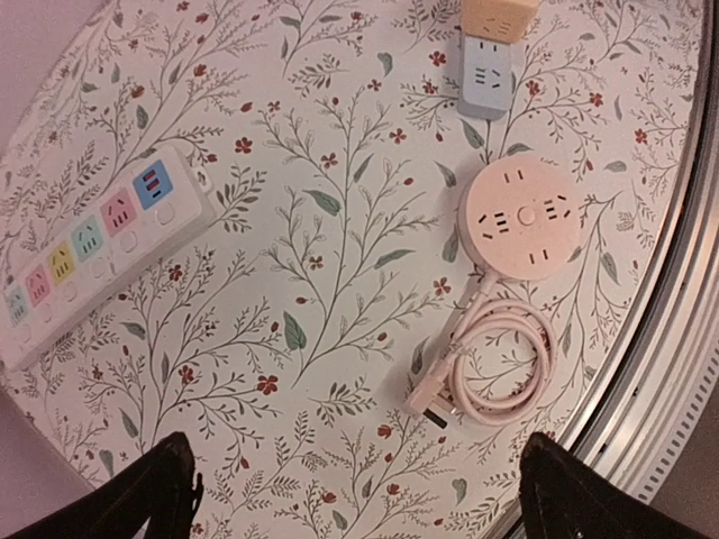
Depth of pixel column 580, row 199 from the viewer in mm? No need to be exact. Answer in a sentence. The camera's distance to pixel column 580, row 199 comes out to 305 millimetres.
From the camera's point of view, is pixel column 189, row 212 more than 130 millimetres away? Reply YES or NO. YES
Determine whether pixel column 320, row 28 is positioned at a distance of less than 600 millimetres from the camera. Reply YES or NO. YES
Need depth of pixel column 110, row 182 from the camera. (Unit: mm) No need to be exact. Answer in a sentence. Looking through the camera, pixel column 110, row 182 is about 323 millimetres away.
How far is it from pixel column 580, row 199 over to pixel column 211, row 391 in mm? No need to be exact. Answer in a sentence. In the real scene, pixel column 580, row 199 and pixel column 211, row 391 are separated by 369 millimetres, point to point.
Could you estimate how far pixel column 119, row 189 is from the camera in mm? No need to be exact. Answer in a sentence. The camera is separated from pixel column 119, row 189 by 291 millimetres.
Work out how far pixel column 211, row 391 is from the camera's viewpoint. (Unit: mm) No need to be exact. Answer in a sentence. Along the camera's viewing axis, pixel column 211, row 391 is 304 millimetres out.
